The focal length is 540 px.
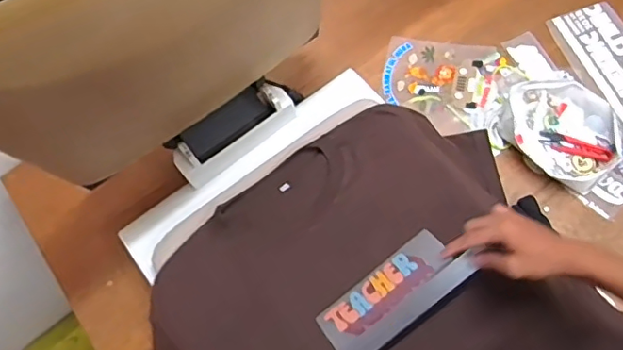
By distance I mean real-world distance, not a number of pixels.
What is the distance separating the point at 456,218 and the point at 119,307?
0.499 meters

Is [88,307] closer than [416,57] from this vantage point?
Yes

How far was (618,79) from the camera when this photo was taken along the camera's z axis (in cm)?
86.7

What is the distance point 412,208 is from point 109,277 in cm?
45.7

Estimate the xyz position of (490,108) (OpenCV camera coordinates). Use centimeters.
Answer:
(30.4, -11.3, 87.3)

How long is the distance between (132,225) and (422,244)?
406 millimetres

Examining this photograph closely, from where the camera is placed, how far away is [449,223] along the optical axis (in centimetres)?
71.4

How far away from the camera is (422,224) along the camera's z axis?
2.380ft

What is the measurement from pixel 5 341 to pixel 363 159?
54.69 inches

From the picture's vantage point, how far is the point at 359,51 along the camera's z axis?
0.977 m

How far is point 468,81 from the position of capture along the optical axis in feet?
2.962

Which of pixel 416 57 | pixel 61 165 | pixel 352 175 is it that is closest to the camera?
pixel 61 165

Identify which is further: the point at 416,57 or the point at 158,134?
the point at 416,57

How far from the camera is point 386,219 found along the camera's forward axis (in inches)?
29.17

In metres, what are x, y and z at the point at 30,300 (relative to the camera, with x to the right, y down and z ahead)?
(-0.782, 0.352, 1.713)

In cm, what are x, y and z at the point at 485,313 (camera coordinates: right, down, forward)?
(23.1, 18.2, 69.4)

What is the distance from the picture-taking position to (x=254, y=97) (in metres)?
0.862

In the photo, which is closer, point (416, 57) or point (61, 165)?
point (61, 165)

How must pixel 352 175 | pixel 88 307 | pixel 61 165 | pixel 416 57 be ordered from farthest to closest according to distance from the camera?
pixel 416 57
pixel 88 307
pixel 352 175
pixel 61 165

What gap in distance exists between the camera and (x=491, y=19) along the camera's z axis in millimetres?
957

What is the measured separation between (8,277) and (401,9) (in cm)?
135.9

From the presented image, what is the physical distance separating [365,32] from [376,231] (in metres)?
0.422

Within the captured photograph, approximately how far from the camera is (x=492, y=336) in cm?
69.3
